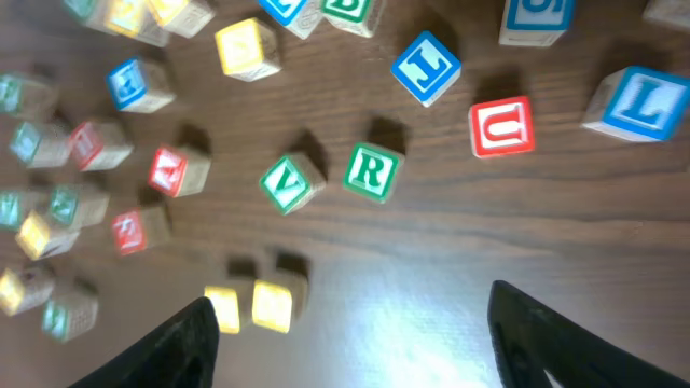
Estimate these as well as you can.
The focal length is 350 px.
How far away from the viewer does the point at x=543, y=116 sit? (in centimetres)
approximately 21.2 cm

distance the point at x=522, y=341 and the point at x=555, y=136
(in centimetres)
approximately 17.4 cm

Is the point at x=359, y=140 less than 60 cm out from the lens? Write 1 for yes and 0 for no.
1

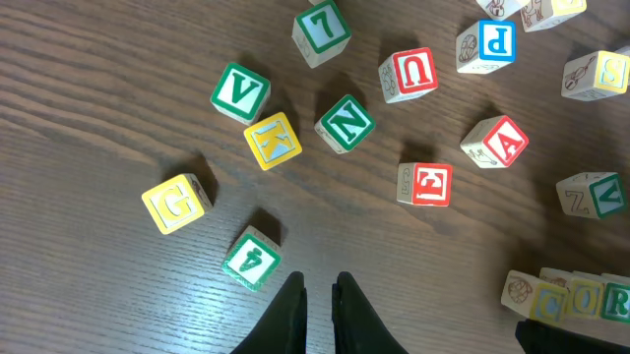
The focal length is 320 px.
How far away from the viewer does the point at x=215, y=184 sit? (in centimetres)
approximately 23.7 cm

distance the point at x=207, y=206 and the point at x=614, y=307
(in centimetres)
approximately 32.6 cm

Is the point at x=479, y=43 less than 50 cm out from the lens? Write 1 for yes and 0 for no.
1

